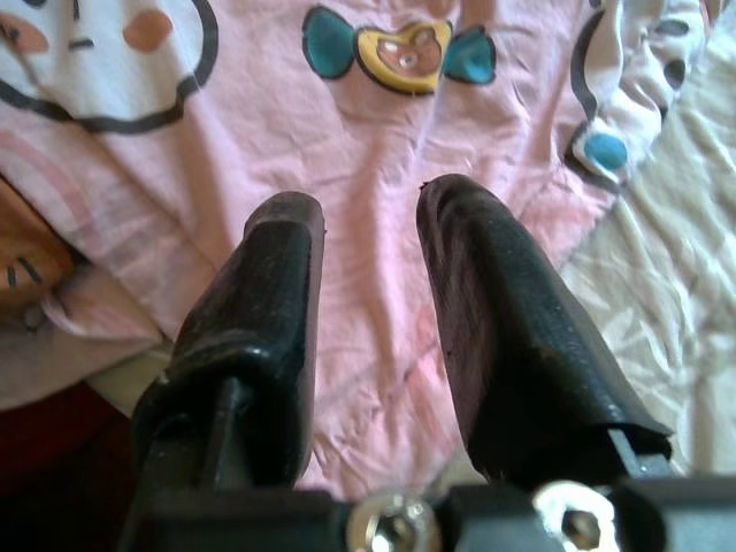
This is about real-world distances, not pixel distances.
- point-to-point distance the point at (707, 46)–the point at (398, 334): 0.334 meters
- more distant of the point at (18, 223) / the point at (437, 17): the point at (437, 17)
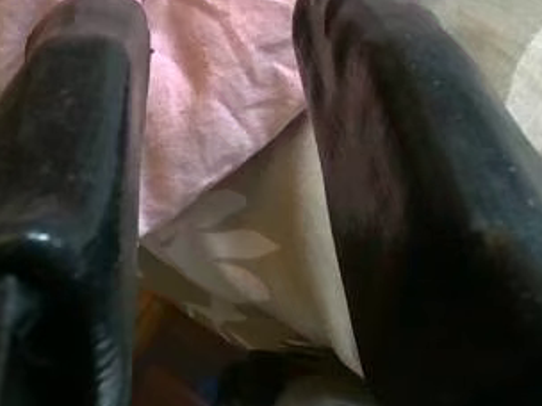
- point-to-point distance the point at (287, 84)–the point at (287, 104): 0.005 meters
- more distant of the point at (287, 104) / the point at (223, 253): the point at (223, 253)
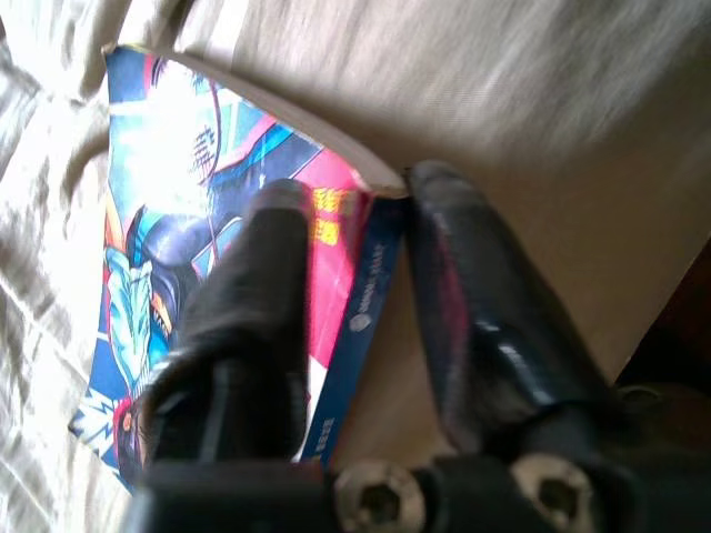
- point-to-point distance the point at (647, 73)–the point at (520, 257): 0.061 meters
- more distant of the point at (520, 257) / the point at (253, 17): the point at (253, 17)
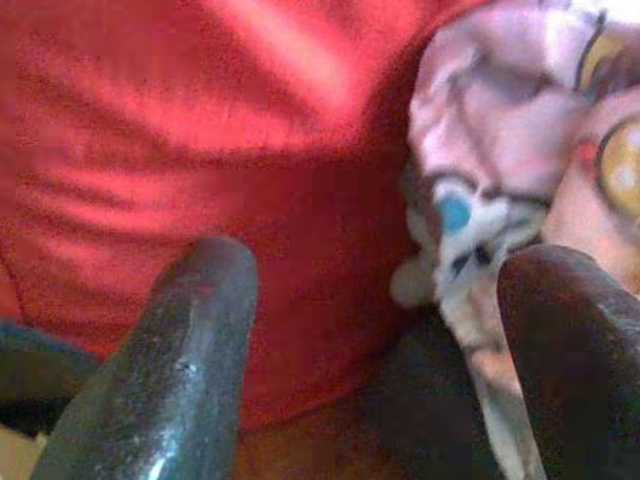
- point-to-point distance the point at (183, 359)–the point at (130, 157): 0.267 meters
- more distant of the point at (73, 232) / the point at (198, 322): the point at (73, 232)
